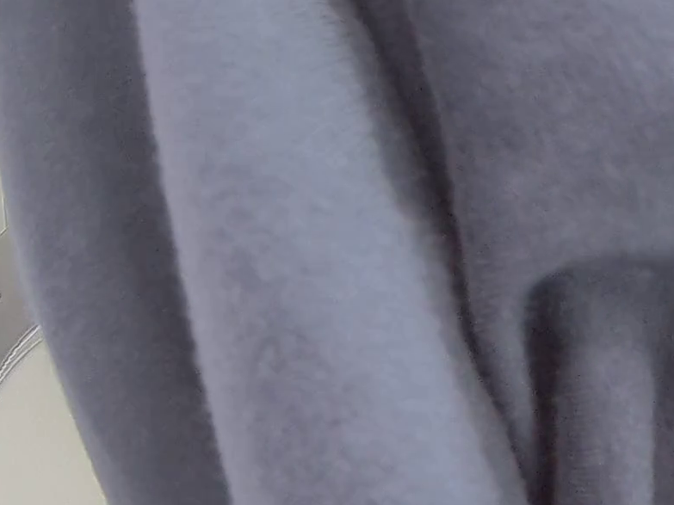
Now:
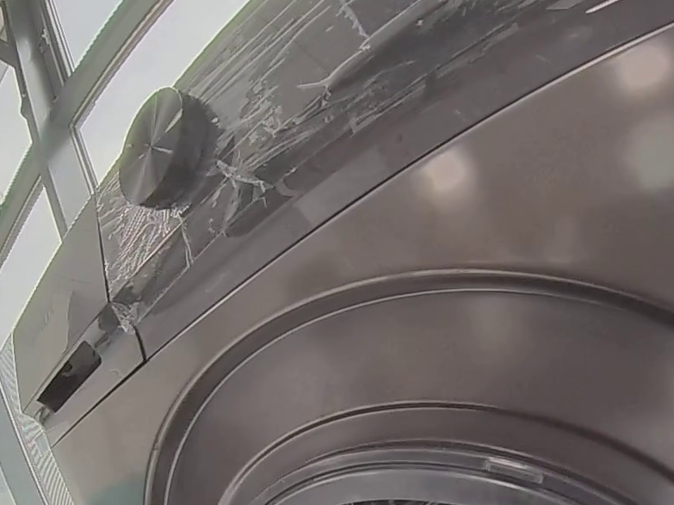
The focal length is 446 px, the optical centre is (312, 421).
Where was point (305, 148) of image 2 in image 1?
out of view
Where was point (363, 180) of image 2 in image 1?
out of view
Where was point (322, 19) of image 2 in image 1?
out of view
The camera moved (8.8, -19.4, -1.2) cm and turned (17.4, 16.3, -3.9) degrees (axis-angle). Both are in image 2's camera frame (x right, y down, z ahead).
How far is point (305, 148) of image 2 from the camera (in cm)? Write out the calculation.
In image 1: out of view, so can't triangulate
Estimated depth ≈ 16.2 cm
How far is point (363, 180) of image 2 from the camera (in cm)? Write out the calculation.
In image 1: out of view, so can't triangulate
Estimated depth ≈ 15.7 cm
